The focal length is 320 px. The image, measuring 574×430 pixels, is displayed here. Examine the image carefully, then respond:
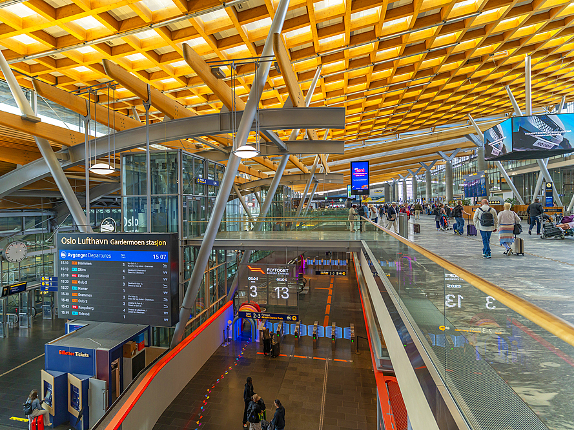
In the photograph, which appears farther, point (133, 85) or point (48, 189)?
point (48, 189)

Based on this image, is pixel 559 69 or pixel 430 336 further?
pixel 559 69

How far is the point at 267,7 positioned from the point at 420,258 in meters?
6.96

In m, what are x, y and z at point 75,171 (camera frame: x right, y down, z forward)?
(-10.55, -2.16, 15.54)

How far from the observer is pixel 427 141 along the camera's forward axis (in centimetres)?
3021

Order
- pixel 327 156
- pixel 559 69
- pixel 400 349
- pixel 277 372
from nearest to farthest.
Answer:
1. pixel 400 349
2. pixel 277 372
3. pixel 559 69
4. pixel 327 156

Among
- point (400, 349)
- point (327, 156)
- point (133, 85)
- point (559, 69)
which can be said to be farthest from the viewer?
point (327, 156)

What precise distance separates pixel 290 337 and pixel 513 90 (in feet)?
69.1

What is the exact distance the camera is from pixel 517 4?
34.2 feet

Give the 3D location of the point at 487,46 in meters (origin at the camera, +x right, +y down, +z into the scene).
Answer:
(8.33, -7.01, 13.53)

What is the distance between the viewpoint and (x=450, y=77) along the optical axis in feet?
51.3

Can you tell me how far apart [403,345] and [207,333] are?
37.7ft

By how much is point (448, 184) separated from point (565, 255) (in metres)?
38.0

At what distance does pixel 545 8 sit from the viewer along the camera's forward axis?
10.6 metres

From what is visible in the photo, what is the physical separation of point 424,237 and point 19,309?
864 inches

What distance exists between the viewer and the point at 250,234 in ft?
45.8

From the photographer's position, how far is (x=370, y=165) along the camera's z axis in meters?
42.0

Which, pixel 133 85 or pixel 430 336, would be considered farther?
pixel 133 85

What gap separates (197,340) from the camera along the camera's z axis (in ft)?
42.4

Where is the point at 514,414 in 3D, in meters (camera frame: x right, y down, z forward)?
(1.16, 1.02, 1.66)

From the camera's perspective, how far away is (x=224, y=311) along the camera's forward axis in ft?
52.8

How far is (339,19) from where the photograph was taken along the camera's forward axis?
31.2 ft

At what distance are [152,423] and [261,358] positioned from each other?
16.9 feet
